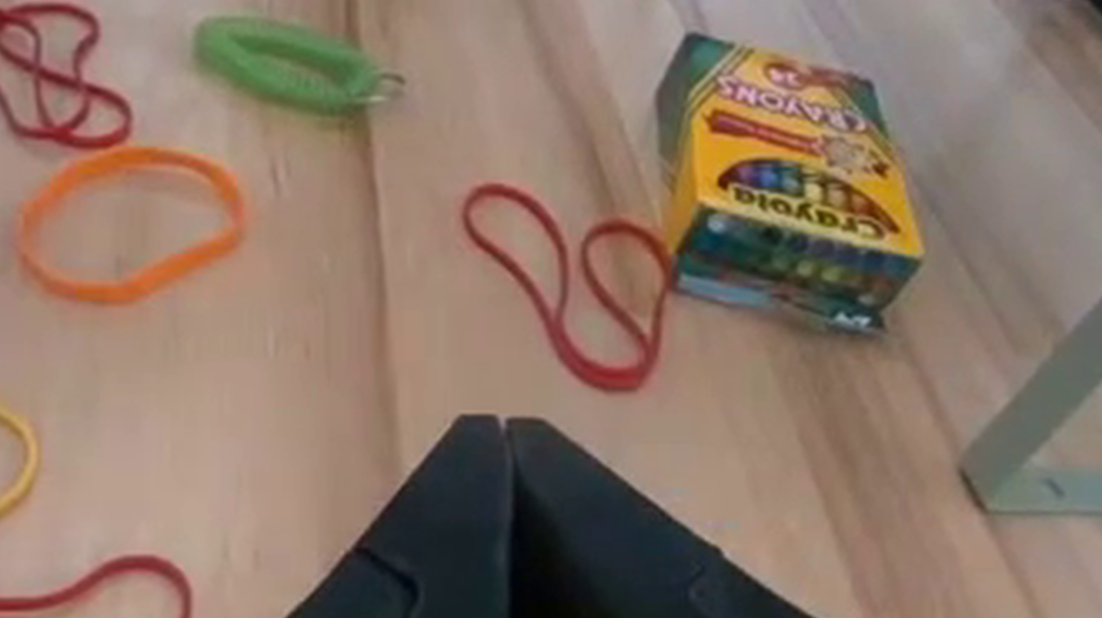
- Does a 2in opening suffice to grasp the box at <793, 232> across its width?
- No
